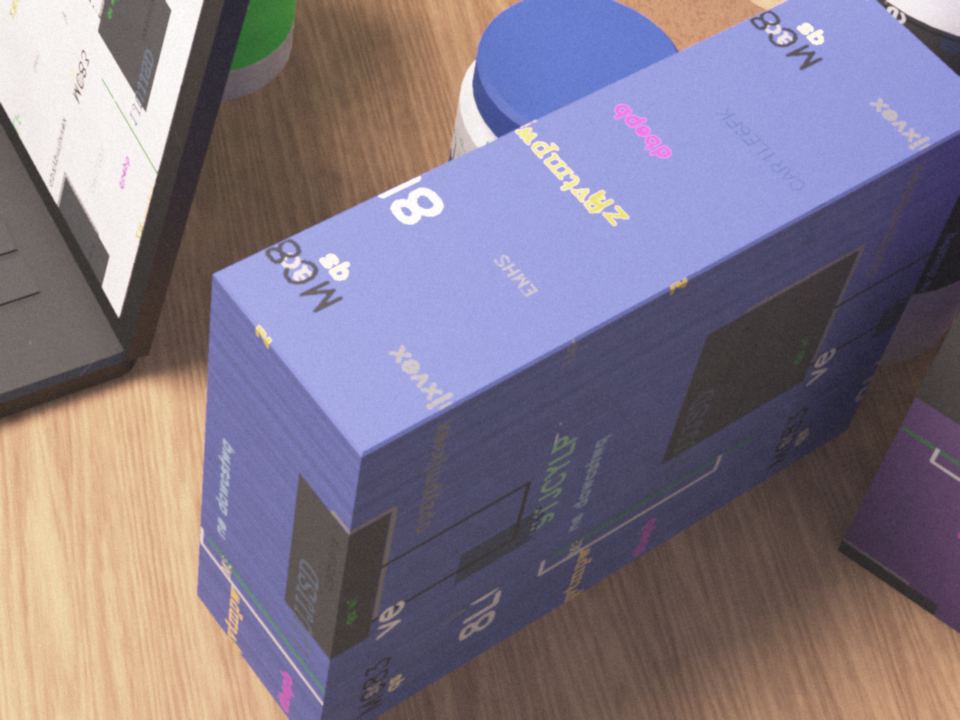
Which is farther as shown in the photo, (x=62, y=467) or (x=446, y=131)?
(x=446, y=131)

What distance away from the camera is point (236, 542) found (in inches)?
23.10

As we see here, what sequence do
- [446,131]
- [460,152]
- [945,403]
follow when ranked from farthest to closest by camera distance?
[446,131] > [460,152] > [945,403]

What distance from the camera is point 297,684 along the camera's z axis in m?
0.597

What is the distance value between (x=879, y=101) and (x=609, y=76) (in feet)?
0.290

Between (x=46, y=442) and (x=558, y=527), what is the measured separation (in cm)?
17.0

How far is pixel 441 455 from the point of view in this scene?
516 millimetres

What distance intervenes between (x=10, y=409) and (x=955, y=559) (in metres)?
0.294

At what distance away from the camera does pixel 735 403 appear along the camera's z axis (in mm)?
620

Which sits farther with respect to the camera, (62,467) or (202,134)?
(62,467)

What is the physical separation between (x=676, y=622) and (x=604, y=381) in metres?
0.135

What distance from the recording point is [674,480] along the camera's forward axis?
63.5cm

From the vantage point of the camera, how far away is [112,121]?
2.110 ft

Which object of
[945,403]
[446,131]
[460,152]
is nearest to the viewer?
[945,403]

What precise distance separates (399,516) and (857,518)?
7.57 inches

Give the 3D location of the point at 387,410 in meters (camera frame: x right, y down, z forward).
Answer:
(-0.022, 0.012, 0.497)

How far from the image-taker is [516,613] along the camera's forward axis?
2.074ft

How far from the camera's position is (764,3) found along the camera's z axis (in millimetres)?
733

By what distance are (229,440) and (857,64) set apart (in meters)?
0.200

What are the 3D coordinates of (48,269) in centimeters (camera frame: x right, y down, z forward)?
(-14.0, -2.9, 68.8)

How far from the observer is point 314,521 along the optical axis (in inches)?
20.90

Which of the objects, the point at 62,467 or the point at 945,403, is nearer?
the point at 945,403

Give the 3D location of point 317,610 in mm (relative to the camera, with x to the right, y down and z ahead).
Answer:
(-43, 66, 557)
